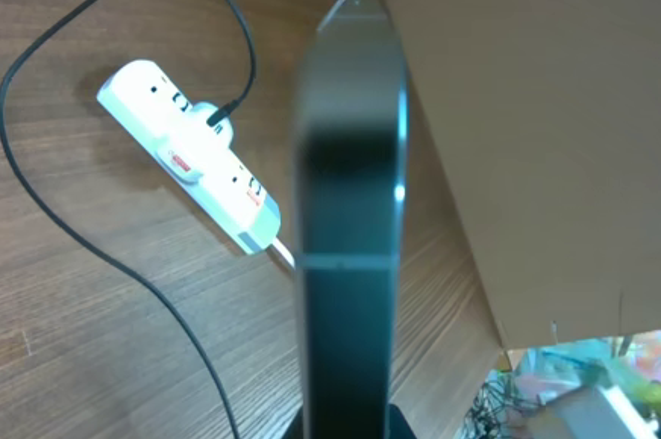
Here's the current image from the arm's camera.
Input: To slide the socket toward the centre of the photo, which side of it should I push, right or left?
Output: left
Input: Drawing a vertical line through the phone, how many of the socket and the phone lie strictly to its right in the picture: one or none?
Output: none
